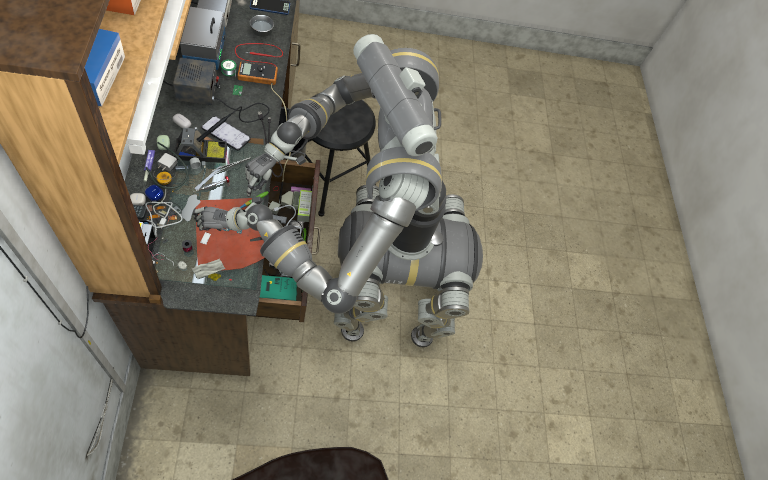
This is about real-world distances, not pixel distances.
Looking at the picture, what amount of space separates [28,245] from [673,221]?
296.6 cm

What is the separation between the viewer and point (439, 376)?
253.6 cm

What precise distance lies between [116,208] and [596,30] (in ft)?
10.142

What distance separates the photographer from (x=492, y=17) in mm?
3457

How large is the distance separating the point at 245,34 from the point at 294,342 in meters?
1.232

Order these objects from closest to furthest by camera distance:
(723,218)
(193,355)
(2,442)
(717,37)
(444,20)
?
(2,442) < (193,355) < (723,218) < (717,37) < (444,20)

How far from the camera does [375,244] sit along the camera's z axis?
1.536 meters

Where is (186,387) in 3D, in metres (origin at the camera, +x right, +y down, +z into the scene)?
(-0.767, 0.573, 2.338)

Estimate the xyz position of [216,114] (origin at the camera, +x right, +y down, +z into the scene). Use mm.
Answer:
(-574, -430, 2064)

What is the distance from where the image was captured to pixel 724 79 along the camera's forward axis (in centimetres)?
294.5

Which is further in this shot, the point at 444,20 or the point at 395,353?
the point at 444,20

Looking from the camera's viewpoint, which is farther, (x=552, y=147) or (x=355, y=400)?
(x=552, y=147)

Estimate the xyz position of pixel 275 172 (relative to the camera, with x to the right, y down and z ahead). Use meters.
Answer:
(-0.381, -0.237, 2.113)

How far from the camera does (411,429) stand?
240.8 cm

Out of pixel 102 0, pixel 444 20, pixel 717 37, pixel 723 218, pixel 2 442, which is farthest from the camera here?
pixel 444 20

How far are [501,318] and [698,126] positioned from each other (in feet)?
4.894

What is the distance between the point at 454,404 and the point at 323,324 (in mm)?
640

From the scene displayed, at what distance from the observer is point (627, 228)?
3.097 m

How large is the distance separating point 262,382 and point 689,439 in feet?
6.014

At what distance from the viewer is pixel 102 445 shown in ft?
6.492

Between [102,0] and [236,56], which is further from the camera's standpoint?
[236,56]

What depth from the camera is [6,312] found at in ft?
3.995

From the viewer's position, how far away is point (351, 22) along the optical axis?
3489mm
